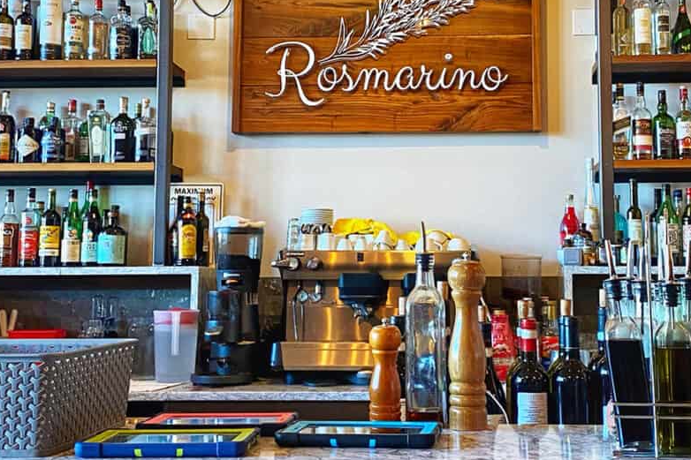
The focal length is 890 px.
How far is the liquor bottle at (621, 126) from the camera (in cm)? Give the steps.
Opposite edges: (622, 84), (621, 159)
Physical size ≈ 29.3 cm
Size in pixels = √((622 - 621)² + (159 - 84)²) = 75 px
Depth = focal length × physical size / size in pixels = 890 × 29.3 / 75 = 347.7 cm
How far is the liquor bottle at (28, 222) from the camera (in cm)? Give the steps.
Opposite edges: (32, 187), (26, 267)
Physical size ≈ 31.6 cm
Size in pixels = √((32 - 26)² + (267 - 187)²) = 80 px
Depth = focal length × physical size / size in pixels = 890 × 31.6 / 80 = 351.6 cm
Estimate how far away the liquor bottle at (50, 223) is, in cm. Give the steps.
Opposite edges: (52, 188), (48, 267)
Physical size ≈ 31.2 cm
Size in pixels = √((52 - 48)² + (267 - 188)²) = 79 px
Depth = focal length × physical size / size in pixels = 890 × 31.2 / 79 = 351.5 cm
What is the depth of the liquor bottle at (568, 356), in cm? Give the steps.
Opposite edges: (568, 302), (568, 425)
Physical size ≈ 28.2 cm
Size in pixels = 425 - 302 = 123 px
Depth = focal length × physical size / size in pixels = 890 × 28.2 / 123 = 204.0 cm
